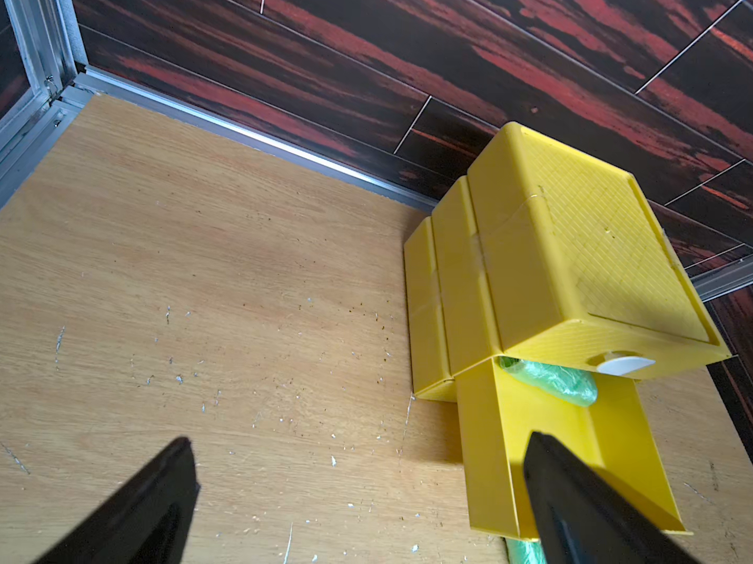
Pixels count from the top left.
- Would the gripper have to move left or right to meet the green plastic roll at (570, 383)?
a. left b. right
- b
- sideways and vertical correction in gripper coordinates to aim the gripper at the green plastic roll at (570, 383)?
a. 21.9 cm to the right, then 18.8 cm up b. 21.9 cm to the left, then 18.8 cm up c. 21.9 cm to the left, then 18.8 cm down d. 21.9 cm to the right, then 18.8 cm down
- d
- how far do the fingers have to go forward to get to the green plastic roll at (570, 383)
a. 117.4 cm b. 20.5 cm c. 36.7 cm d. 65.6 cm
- b
